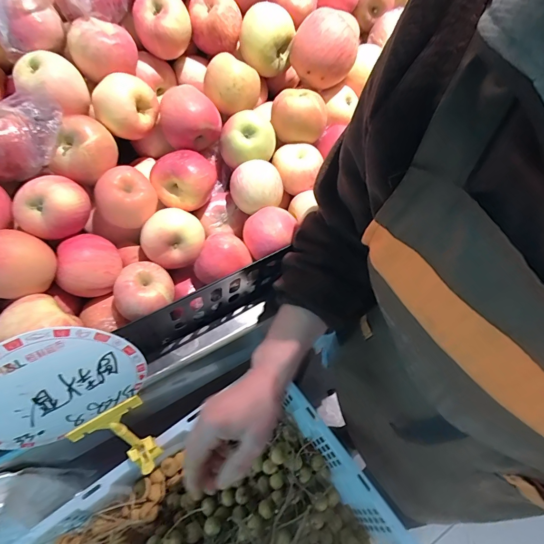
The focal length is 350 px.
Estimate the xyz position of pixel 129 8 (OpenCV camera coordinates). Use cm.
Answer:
(-19.6, -36.2, 48.4)

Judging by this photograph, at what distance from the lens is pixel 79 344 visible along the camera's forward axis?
34.6 centimetres

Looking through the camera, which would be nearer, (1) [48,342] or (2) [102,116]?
(1) [48,342]

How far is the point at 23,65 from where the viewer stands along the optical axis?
40.5 centimetres

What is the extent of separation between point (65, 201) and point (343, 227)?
297 millimetres

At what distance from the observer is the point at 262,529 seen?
0.525 metres

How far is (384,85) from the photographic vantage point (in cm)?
21.5

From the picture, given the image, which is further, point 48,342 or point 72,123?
point 72,123

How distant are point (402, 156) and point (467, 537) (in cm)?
62.0

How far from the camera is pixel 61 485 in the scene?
0.511 meters

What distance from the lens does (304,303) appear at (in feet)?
1.266

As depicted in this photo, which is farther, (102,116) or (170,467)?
(170,467)

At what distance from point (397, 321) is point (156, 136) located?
38.4 centimetres

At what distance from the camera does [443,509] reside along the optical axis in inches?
22.56

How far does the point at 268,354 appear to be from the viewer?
1.246ft

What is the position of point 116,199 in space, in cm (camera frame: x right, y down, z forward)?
(-17.9, -8.4, 40.6)

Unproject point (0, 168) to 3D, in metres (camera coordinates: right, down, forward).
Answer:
(-0.296, -0.114, 0.385)

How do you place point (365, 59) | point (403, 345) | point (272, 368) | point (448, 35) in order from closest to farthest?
point (448, 35), point (403, 345), point (272, 368), point (365, 59)

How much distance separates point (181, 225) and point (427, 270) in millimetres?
278

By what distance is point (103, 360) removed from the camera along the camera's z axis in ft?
1.209

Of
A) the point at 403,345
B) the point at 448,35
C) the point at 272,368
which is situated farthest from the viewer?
the point at 272,368

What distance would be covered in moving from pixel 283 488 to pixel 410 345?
0.408 metres

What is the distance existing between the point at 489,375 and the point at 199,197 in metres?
0.356
